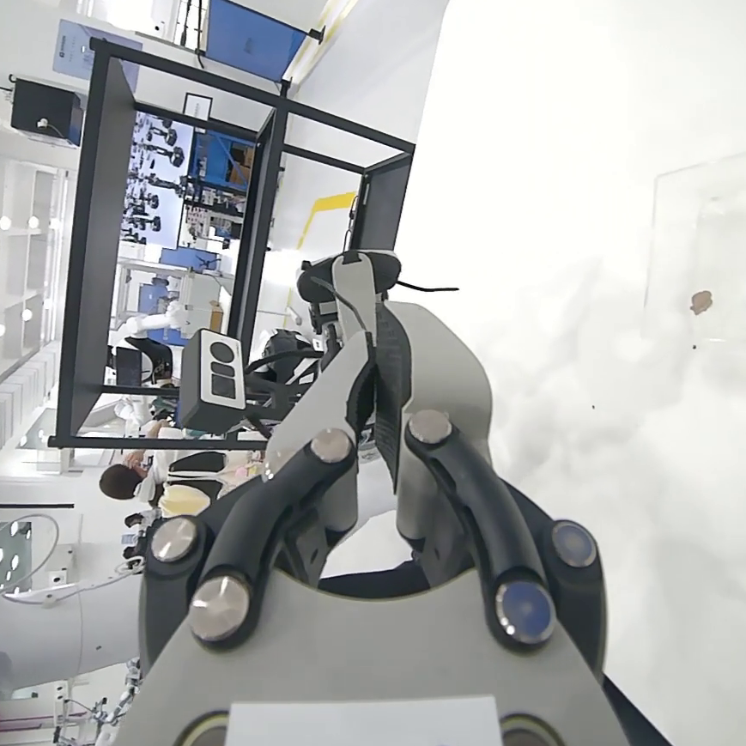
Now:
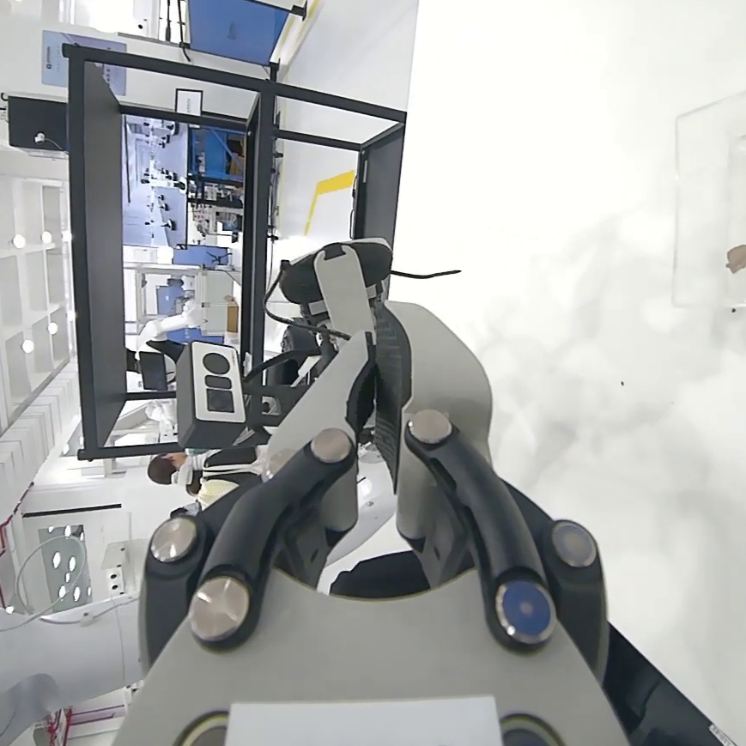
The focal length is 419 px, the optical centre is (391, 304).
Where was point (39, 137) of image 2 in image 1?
[41, 122]
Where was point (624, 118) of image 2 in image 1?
[613, 171]
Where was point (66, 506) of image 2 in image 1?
[16, 500]
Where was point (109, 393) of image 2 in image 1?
[87, 383]
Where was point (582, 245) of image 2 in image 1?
[567, 280]
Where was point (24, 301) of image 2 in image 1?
[1, 284]
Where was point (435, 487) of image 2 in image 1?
on the gripper
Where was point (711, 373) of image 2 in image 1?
[672, 402]
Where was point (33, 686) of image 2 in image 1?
out of view
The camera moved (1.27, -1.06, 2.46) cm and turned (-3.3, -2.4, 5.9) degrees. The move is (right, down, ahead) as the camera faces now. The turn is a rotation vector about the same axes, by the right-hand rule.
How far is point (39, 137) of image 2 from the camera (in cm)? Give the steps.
Same point in image 1: (41, 122)
Lens distortion: too large to triangulate
Depth ≈ 357.4 cm
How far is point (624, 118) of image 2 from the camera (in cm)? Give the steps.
Same point in image 1: (613, 171)
Lens distortion: too large to triangulate
Depth ≈ 27.2 cm
